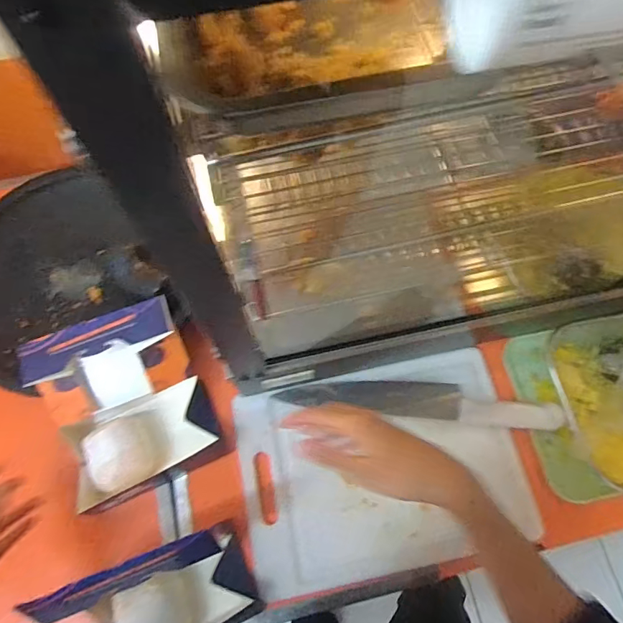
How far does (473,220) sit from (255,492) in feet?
1.42

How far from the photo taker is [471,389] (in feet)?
2.02

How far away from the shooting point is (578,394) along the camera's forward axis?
24.24 inches

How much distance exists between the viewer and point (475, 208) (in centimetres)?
57.9

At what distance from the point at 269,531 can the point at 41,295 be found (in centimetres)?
46.3

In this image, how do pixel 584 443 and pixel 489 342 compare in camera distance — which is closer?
pixel 584 443

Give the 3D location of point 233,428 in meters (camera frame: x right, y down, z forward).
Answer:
(-0.102, 0.152, 0.608)

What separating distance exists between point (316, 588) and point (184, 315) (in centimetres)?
35.6

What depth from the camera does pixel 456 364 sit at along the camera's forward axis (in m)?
0.64

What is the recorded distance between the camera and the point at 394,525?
0.56m

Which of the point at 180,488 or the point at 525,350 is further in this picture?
the point at 525,350

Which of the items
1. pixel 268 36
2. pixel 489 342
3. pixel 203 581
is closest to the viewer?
pixel 268 36

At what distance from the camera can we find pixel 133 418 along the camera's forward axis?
0.58 metres

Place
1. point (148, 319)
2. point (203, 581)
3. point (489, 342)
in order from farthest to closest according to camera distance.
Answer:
point (489, 342) > point (148, 319) > point (203, 581)

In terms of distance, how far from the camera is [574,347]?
0.64 meters

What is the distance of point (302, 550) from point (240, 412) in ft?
0.59

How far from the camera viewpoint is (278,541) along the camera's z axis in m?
0.55

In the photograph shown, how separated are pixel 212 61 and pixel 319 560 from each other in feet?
1.71

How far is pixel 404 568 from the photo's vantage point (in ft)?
1.80

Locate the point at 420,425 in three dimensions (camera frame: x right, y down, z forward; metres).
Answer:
(0.134, 0.141, 0.574)

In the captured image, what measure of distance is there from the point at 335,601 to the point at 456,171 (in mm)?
538

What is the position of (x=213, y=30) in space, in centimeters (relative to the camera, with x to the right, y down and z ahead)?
(-6.1, -17.4, 28.9)

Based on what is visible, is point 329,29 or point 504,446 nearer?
point 329,29
